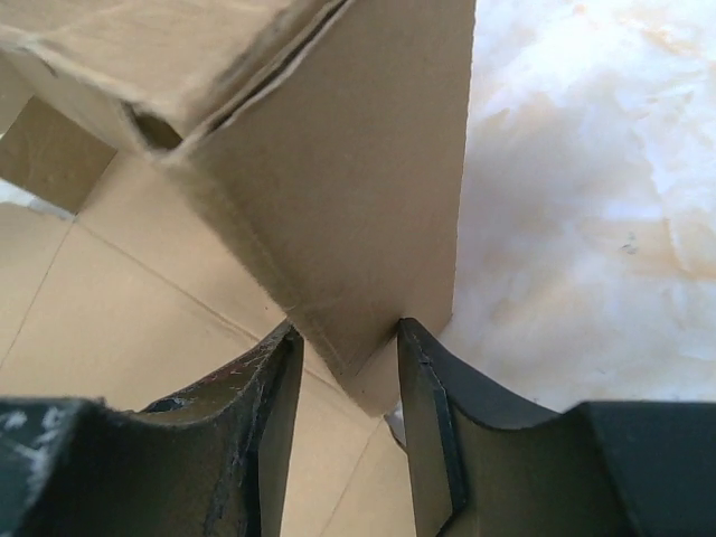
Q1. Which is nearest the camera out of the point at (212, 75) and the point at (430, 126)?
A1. the point at (212, 75)

